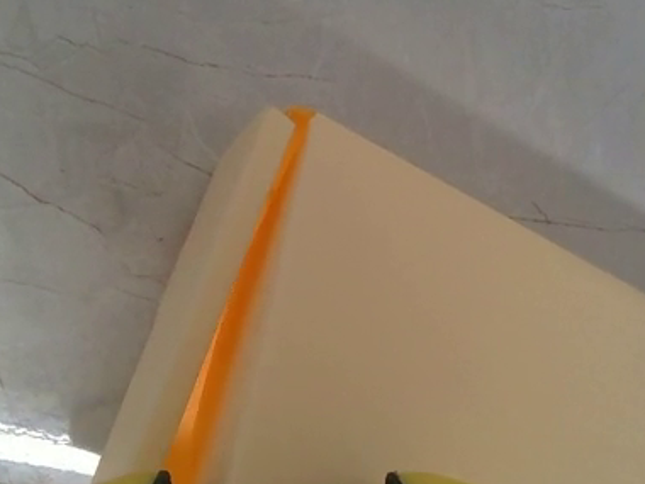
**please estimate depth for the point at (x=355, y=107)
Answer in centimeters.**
Roughly 16.0 centimeters from the viewpoint.

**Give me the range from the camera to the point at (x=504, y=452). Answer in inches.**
Somewhere near 5.7 inches.

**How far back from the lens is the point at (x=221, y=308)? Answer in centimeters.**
13.2 centimeters or so.

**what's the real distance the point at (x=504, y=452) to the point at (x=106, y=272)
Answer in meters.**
They're about 0.097 meters apart.

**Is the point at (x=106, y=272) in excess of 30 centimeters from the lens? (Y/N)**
N

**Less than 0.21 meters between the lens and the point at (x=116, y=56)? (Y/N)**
Y

